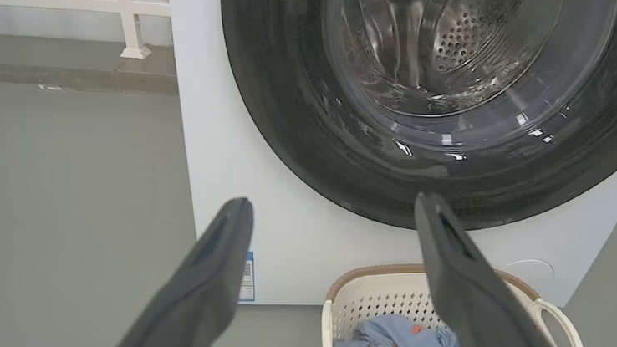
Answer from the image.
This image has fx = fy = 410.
The surface at (377, 132) is at a depth of 46.0 centimetres.
Comparing the surface at (615, 113) and the surface at (564, 274), the more distant object is the surface at (564, 274).
In this image, the surface at (270, 247) is behind the surface at (408, 201) by roughly 8.4 centimetres.
The estimated distance from the surface at (270, 247) to the surface at (7, 105) is 93.7 centimetres.
From the lens, the surface at (7, 105) is about 109.1 centimetres away.
The surface at (326, 104) has a depth from the camera of 42.9 centimetres.
Going straight from the surface at (377, 132) to the surface at (615, 113) covers 25.4 centimetres.
